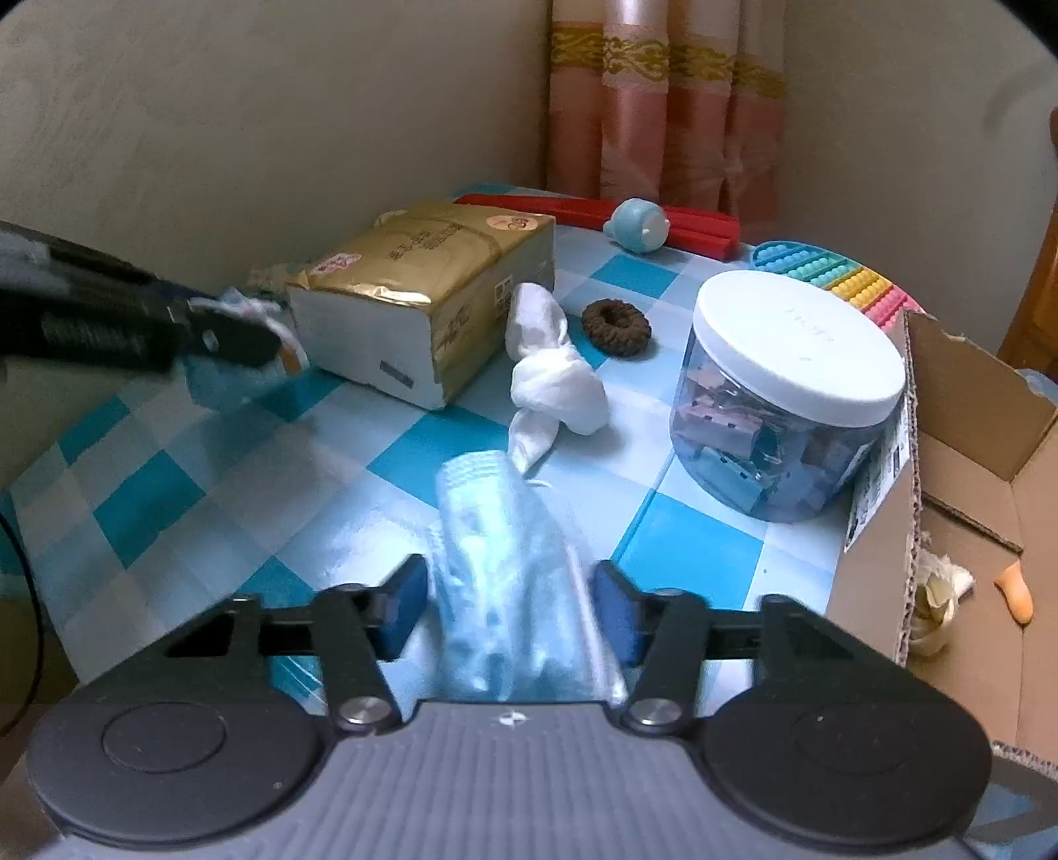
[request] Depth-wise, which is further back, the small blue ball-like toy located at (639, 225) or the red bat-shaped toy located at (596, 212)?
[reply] red bat-shaped toy
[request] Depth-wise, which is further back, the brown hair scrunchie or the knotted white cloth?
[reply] brown hair scrunchie
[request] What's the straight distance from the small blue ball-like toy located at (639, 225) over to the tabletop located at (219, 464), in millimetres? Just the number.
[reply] 330
